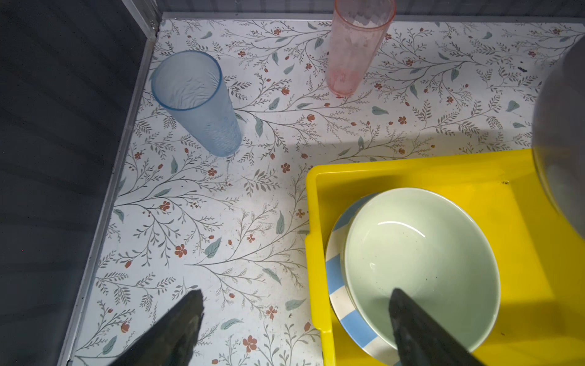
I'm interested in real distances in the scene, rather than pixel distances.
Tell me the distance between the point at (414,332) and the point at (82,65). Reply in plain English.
The direct distance between the point at (414,332) and the point at (82,65) works out to 539 mm.
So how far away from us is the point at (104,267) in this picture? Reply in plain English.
The image puts the point at (104,267) at a depth of 320 mm.
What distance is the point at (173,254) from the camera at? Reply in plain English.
The distance from the camera to the point at (173,254) comes out to 325 mm.
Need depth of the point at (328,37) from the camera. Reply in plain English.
Measured from the camera, the point at (328,37) is 448 mm away.
